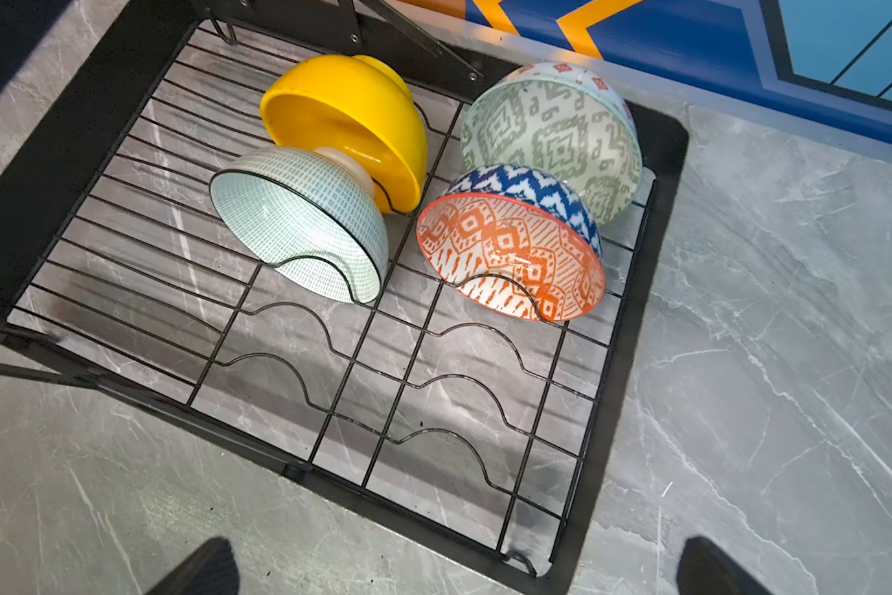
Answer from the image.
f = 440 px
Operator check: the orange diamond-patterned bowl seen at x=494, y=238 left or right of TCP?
Right.
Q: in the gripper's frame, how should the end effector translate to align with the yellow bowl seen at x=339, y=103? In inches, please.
Left 2.6 inches and up 2.9 inches.
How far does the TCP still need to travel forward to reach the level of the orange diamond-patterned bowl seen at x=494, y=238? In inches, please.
9.4 inches.
